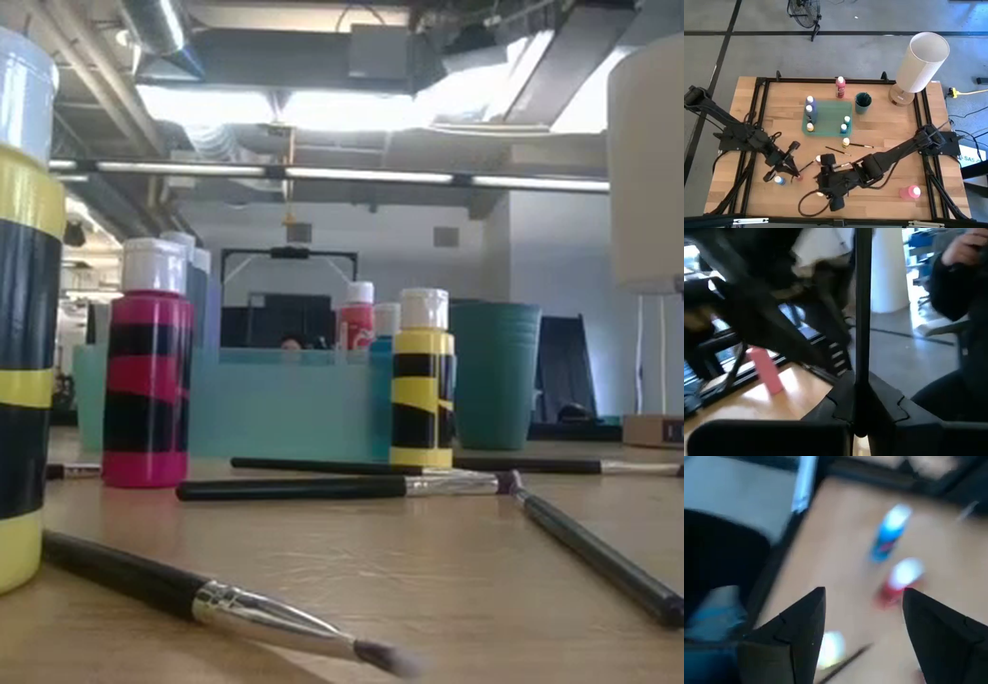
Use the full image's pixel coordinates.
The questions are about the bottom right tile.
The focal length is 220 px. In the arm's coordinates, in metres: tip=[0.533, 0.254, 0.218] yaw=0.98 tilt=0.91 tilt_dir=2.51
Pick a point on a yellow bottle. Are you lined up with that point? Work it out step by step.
Yellow bottle: at (827, 647)
Spot straight below the gripper: (843, 659)
Error right in the image ≈ -0.021 m
Error up in the image ≈ -0.002 m
Image right, in the arm's axes = (cos(yaw), sin(yaw)) = (cos(0.98), sin(0.98)) = (0.557, 0.830)
Image up, in the arm's axes = (-sin(yaw), cos(yaw)) = (-0.830, 0.557)
Move = error right · image right + error up · image up = -0.021 · (0.557, 0.830) + (-0.002) · (-0.830, 0.557) = (-0.010, -0.019) m
Target = tip + move = (0.533, 0.254) + (-0.010, -0.019) = (0.523, 0.235) m
Length of the move = √((-0.010)² + (-0.019)²) = 0.021 m
Lined up (within 0.02 m)? 0.021 ≥ 0.02, so no
